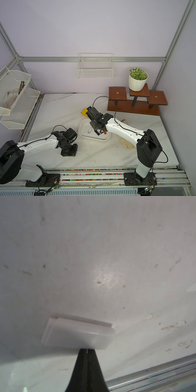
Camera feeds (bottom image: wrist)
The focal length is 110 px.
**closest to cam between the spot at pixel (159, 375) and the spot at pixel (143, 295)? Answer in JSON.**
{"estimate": "spot at pixel (143, 295)"}

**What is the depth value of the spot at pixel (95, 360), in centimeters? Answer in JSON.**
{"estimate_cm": 8.0}

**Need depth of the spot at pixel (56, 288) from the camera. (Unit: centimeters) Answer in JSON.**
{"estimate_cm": 6.1}

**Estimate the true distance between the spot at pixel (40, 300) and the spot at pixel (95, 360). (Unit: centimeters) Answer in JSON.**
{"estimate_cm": 5.5}

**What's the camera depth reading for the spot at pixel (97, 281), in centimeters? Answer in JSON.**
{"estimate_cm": 6.7}

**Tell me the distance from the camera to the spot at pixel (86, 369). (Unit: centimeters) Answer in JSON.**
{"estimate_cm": 7.2}

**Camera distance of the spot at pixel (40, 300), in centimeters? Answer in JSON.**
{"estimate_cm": 6.2}

